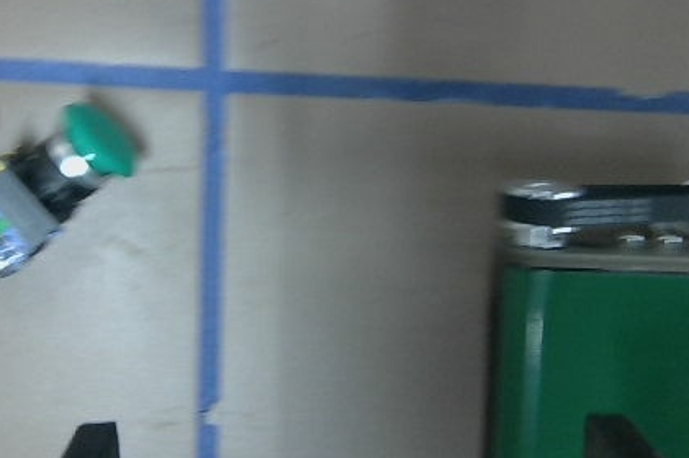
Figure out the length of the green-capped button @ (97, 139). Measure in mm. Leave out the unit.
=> 40
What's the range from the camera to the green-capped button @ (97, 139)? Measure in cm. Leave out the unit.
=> 32
